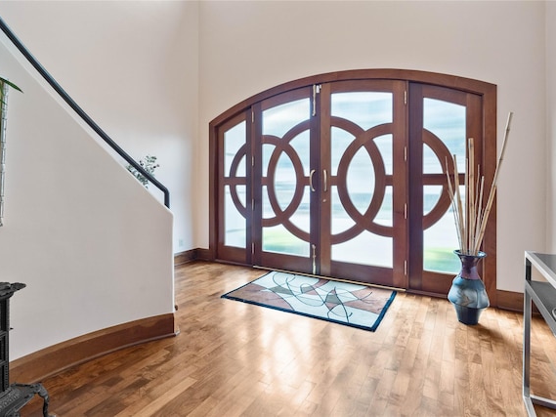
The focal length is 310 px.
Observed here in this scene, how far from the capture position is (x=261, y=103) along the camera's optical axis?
4.11 m

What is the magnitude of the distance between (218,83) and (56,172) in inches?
124

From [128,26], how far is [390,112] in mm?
3254

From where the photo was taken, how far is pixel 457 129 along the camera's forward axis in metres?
2.93

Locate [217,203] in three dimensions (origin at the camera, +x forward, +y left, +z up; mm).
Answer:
(4591, 890, 73)

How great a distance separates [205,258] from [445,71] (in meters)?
3.82

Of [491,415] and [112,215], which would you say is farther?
[112,215]

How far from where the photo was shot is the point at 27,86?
168 cm

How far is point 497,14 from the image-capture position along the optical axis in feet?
8.89

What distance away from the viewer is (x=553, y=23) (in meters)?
2.37

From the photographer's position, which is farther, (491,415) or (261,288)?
(261,288)

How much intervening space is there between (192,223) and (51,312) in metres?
2.88

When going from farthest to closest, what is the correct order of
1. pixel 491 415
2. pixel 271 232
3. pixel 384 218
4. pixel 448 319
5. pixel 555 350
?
pixel 271 232
pixel 384 218
pixel 448 319
pixel 555 350
pixel 491 415

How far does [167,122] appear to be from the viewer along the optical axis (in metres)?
4.22

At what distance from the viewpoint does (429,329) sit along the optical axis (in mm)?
2323

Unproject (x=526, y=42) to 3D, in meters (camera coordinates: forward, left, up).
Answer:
(2.60, -2.17, 1.45)

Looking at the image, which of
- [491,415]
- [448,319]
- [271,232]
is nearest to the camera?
[491,415]

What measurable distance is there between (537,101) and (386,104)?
130cm

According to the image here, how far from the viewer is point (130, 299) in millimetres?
2127

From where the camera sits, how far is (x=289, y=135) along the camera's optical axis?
3.88 metres

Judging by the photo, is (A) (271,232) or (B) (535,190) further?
(A) (271,232)

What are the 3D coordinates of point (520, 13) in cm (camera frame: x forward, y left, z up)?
(262, -214, 172)

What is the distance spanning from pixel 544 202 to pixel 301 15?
3289 millimetres
